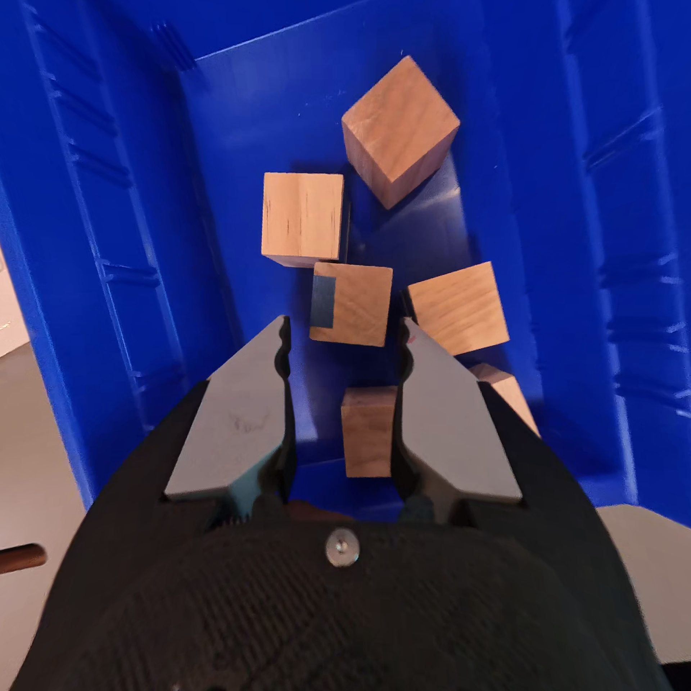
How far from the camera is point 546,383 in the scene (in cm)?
17.1

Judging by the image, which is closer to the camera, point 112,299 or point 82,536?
point 82,536

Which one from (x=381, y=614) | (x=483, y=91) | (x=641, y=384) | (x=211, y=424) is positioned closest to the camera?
(x=381, y=614)

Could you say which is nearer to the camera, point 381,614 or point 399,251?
point 381,614

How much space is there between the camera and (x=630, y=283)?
4.32 inches

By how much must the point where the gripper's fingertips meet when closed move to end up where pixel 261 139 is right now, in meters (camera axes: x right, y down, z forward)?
(-0.051, -0.111, 0.024)

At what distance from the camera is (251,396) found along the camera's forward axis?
0.281 ft

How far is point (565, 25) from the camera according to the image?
0.370 feet

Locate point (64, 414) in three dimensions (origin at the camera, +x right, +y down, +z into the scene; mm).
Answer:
(-93, 23, 96)

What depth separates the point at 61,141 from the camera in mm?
109

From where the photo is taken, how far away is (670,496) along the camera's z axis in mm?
113

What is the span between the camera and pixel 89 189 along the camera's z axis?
11.6 centimetres

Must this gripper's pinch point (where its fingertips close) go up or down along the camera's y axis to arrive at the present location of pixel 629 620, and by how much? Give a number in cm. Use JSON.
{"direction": "down", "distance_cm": 5.7}

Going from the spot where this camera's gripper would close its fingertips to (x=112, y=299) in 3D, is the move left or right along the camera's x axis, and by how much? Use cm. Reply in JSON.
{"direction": "left", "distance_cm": 9.3}

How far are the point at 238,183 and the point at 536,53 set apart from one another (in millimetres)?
163

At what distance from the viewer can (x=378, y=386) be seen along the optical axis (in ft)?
0.61

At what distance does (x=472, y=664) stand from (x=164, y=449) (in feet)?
0.23

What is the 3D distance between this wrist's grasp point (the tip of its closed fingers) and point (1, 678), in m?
0.44

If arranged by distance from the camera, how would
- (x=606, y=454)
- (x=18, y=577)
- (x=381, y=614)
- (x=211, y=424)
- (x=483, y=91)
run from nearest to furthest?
(x=381, y=614), (x=211, y=424), (x=606, y=454), (x=483, y=91), (x=18, y=577)

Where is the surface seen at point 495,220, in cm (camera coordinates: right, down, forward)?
(8.7, -7.3, 16.8)

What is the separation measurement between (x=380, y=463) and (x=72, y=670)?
0.13 metres

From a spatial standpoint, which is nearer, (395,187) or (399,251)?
(395,187)

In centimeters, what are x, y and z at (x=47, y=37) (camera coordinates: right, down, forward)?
(-11.4, -11.8, 11.1)

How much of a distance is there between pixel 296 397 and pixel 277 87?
0.620 feet

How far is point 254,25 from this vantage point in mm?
163

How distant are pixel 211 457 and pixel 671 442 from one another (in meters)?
0.16
